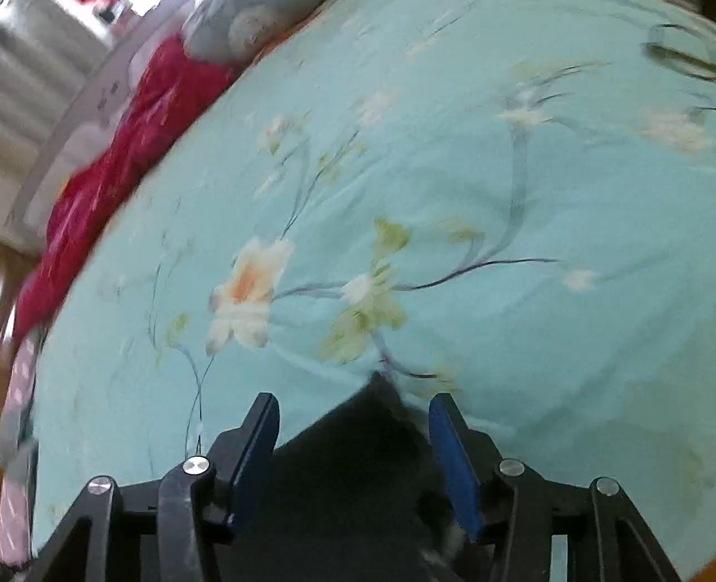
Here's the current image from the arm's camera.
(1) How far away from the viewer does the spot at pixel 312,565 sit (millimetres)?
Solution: 125 mm
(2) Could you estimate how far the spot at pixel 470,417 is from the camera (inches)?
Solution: 5.4 in
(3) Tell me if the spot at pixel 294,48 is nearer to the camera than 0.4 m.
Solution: no
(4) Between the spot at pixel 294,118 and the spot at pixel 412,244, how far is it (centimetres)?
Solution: 30.2 cm
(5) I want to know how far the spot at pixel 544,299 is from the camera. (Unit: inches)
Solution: 5.5 in
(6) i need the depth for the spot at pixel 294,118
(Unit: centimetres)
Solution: 39.8 cm
